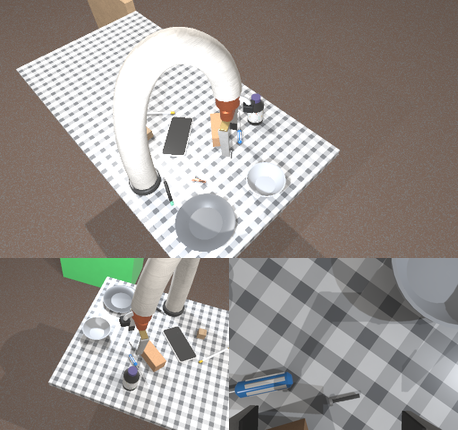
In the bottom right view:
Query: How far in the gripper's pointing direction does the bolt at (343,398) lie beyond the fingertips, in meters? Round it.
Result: Around 0.04 meters to go.
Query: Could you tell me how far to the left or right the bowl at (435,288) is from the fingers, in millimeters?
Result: For the bowl at (435,288): 97 millimeters to the right.
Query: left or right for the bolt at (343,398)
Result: Right, that's it.
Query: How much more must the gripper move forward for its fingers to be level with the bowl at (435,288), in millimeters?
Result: About 48 millimeters.
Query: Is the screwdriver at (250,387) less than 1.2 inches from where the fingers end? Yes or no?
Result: no
